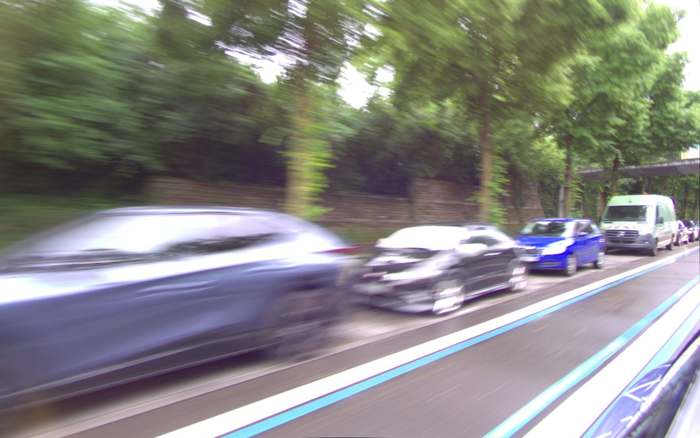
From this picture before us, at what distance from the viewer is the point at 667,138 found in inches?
780

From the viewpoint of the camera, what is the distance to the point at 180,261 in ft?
9.96

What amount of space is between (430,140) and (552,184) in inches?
800

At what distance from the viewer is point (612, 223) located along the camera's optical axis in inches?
606

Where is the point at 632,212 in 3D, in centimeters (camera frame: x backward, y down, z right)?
(-1685, -10, 1336)

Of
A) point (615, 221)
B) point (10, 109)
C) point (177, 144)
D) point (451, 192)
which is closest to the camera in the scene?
point (10, 109)

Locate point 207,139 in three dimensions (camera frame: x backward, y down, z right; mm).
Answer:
(-12703, -2521, -4834)

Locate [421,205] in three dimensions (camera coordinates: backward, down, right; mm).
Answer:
(-18987, -456, 3998)

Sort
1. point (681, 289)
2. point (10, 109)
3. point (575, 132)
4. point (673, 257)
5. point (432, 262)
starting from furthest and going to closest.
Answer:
point (575, 132), point (673, 257), point (10, 109), point (681, 289), point (432, 262)

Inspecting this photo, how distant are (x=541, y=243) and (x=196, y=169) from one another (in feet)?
37.4

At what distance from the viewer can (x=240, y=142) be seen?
12.7m

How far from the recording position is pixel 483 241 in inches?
268

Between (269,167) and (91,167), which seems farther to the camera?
(269,167)

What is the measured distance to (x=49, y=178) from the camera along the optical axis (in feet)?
36.5

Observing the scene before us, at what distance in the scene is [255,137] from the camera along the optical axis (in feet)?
46.7

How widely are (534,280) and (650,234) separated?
9.75 meters

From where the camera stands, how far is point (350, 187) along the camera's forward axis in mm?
17139

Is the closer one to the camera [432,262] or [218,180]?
[432,262]

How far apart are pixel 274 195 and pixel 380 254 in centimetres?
820

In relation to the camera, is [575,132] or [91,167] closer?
[91,167]

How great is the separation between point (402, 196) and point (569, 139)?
28.2 ft

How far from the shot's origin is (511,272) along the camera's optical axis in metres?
6.99

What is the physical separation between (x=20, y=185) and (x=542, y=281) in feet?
46.1
